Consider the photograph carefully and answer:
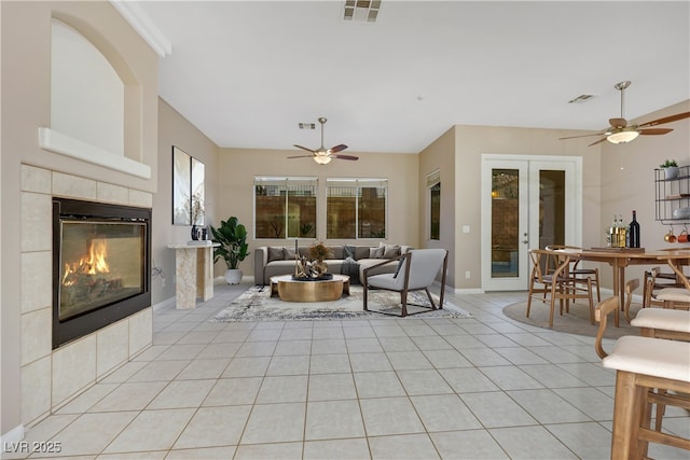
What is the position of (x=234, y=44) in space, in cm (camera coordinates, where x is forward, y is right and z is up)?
(321, -109, 183)

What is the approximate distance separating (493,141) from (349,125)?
2.53m

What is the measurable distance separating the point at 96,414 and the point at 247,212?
5.75 m

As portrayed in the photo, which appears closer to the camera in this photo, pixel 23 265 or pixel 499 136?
pixel 23 265

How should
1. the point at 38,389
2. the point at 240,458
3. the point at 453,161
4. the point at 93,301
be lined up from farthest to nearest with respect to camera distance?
the point at 453,161, the point at 93,301, the point at 38,389, the point at 240,458

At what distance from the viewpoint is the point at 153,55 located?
306 centimetres

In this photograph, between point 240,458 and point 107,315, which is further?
point 107,315

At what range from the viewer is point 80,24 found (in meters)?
2.23

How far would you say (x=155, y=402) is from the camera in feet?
6.72

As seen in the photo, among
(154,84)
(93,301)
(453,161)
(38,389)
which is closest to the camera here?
(38,389)

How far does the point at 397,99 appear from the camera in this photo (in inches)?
180

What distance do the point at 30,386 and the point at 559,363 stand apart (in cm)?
358

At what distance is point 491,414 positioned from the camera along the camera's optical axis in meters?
1.91

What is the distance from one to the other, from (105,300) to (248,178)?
5.26 metres

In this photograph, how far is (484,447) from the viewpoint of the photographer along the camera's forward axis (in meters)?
1.61

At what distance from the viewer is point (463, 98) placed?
14.8 ft

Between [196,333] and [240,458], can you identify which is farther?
[196,333]

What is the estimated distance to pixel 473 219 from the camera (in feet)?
18.7

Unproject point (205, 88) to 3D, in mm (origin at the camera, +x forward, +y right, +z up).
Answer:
(4246, -1822, 1844)

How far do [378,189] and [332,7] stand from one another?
5295mm

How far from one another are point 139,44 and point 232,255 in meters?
4.32

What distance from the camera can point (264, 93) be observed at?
14.3 feet

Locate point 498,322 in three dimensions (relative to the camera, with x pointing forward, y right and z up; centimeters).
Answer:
(386, 182, -110)
